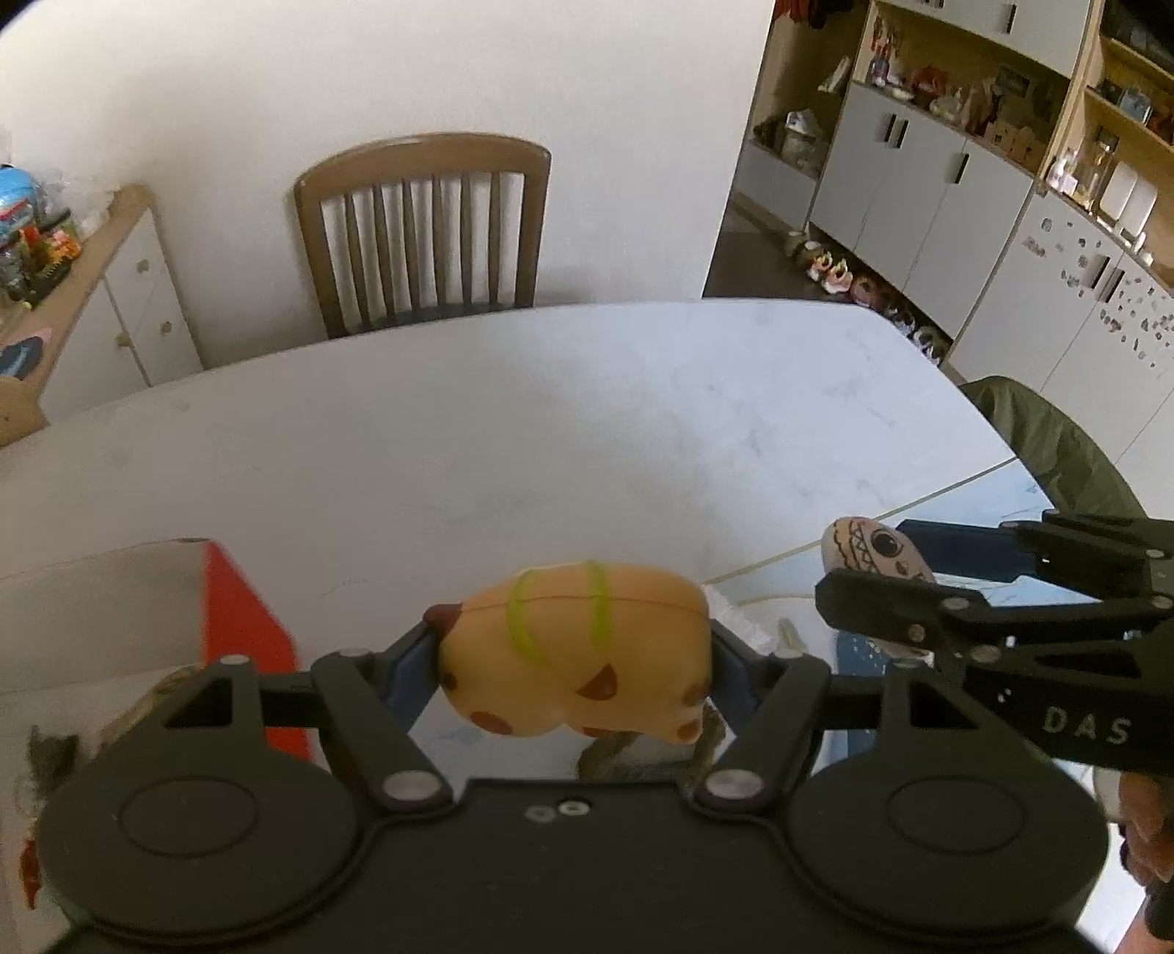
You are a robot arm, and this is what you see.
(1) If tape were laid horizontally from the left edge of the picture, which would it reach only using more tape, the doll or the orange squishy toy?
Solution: the doll
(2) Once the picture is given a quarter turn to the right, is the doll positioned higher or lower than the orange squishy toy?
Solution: lower
